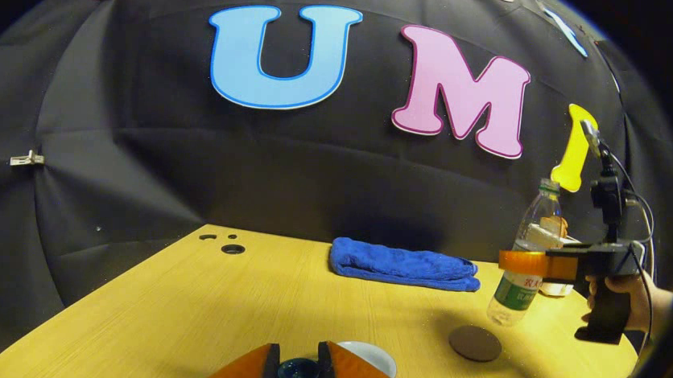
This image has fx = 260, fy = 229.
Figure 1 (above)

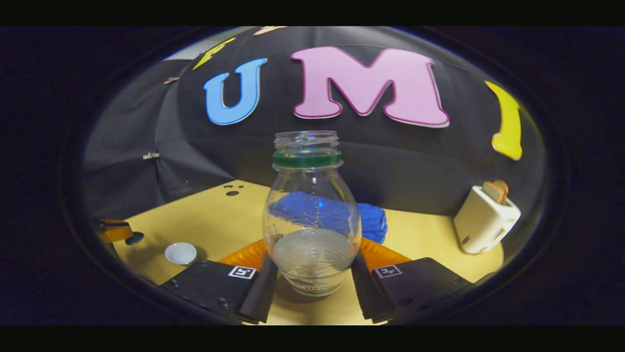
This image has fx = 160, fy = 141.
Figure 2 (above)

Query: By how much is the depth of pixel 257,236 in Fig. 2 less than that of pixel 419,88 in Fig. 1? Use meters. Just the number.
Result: 0.147
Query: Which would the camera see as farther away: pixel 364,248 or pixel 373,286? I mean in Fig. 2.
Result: pixel 364,248
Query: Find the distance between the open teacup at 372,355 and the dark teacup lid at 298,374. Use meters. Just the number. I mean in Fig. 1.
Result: 0.166
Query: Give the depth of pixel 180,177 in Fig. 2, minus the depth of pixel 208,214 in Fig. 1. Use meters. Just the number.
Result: 0.097
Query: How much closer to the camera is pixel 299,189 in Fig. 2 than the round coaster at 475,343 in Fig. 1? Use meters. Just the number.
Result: 0.193
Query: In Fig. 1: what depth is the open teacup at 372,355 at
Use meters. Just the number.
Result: 0.211
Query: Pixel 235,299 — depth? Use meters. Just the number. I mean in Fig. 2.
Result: 0.052
